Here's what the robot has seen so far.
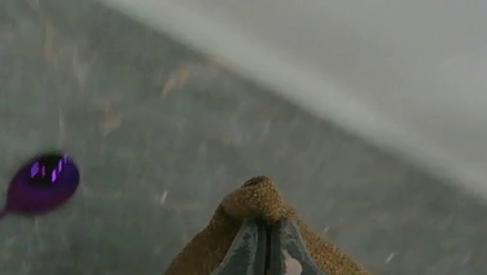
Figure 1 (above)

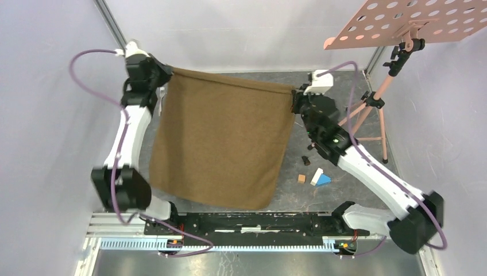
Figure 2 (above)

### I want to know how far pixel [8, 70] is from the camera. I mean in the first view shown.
about 460 millimetres

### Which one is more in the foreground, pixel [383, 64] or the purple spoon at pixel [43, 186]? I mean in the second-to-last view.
the purple spoon at pixel [43, 186]

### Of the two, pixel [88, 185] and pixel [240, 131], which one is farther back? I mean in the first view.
pixel [240, 131]

